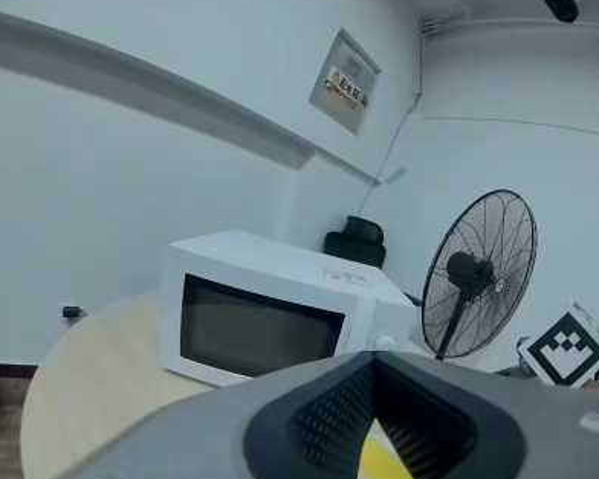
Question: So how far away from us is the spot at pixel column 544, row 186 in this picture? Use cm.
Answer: 85 centimeters

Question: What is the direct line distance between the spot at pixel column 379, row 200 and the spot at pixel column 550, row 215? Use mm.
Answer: 1242 millimeters

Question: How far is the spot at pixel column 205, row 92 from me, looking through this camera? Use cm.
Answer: 97 centimeters

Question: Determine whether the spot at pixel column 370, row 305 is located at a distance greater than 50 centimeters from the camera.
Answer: no

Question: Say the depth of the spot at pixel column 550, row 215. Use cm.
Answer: 82 centimeters

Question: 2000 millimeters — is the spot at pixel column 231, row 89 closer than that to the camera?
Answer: yes

